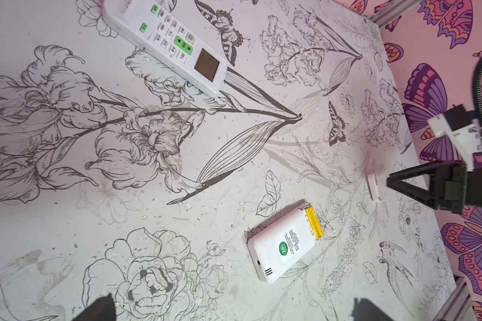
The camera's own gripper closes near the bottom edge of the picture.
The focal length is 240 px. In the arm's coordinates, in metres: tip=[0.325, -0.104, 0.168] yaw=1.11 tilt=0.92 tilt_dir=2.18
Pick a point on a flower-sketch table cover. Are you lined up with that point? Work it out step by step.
Flower-sketch table cover: pixel (88, 181)
Where the gripper would land if lowered straight down: (134, 283)
Offset right in the image: about -0.049 m
Offset up in the image: about 0.082 m
Image right, in the arm's axes = (cos(yaw), sin(yaw)) = (cos(1.11), sin(1.11)) = (0.445, 0.896)
Image up, in the arm's axes = (-sin(yaw), cos(yaw)) = (-0.896, 0.445)
Move = offset right * image right + offset up * image up = -0.049 * (0.445, 0.896) + 0.082 * (-0.896, 0.445) = (-0.095, -0.007) m
New position = tip + move = (0.325, -0.104) + (-0.095, -0.007) = (0.230, -0.111) m
Length of the move = sqrt((-0.095)^2 + (-0.007)^2) = 0.095 m
Lined up (within 0.02 m)? 0.095 >= 0.02, so no
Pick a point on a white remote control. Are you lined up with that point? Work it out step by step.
White remote control: pixel (145, 23)
Where the gripper would land if lowered straight down: (134, 283)
Offset right in the image: about -0.020 m (measured parallel to the ground, though from here the point appears right of the landing spot)
Offset up in the image: about 0.249 m
Image right, in the arm's axes = (cos(yaw), sin(yaw)) = (cos(1.11), sin(1.11)) = (0.445, 0.896)
Image up, in the arm's axes = (-sin(yaw), cos(yaw)) = (-0.896, 0.445)
Move = offset right * image right + offset up * image up = -0.020 * (0.445, 0.896) + 0.249 * (-0.896, 0.445) = (-0.232, 0.093) m
New position = tip + move = (0.325, -0.104) + (-0.232, 0.093) = (0.093, -0.011) m
Length of the move = sqrt((-0.232)^2 + 0.093^2) = 0.250 m
Lined up (within 0.02 m)? 0.250 >= 0.02, so no
